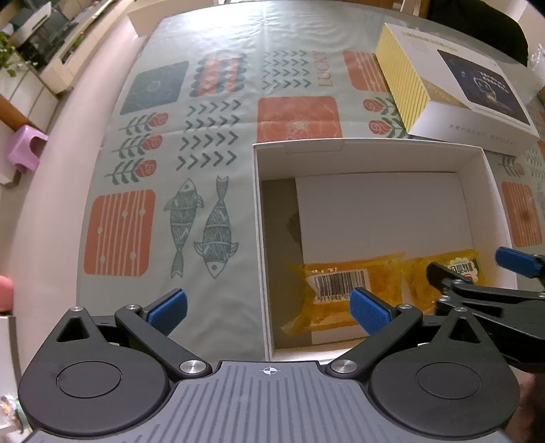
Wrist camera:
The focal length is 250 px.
Q: How far into the scene is pixel [312, 265], counting from the camera? Tell me briefly.
A: Pixel [312, 265] is at a depth of 0.235 metres.
Q: Which is nearest the camera out of pixel [423, 66] and pixel [115, 379]? Tell me briefly.
A: Between pixel [115, 379] and pixel [423, 66], the nearer to the camera turns out to be pixel [115, 379].
Q: How far back from the lens is pixel [329, 128]? Tell me briefly.
A: Looking through the camera, pixel [329, 128] is about 0.293 metres away.
Q: depth from camera for pixel [187, 340]
Tell me briefly.
A: Seen from the camera, pixel [187, 340] lies at a depth of 0.231 metres.
Q: I'd like the distance from the camera to pixel [270, 266]. Tell me briefly.
A: Pixel [270, 266] is at a depth of 0.241 metres.
Q: Checking: how far is pixel [231, 308] from my camera right now? Tell me briefly.
A: Looking through the camera, pixel [231, 308] is about 0.237 metres away.
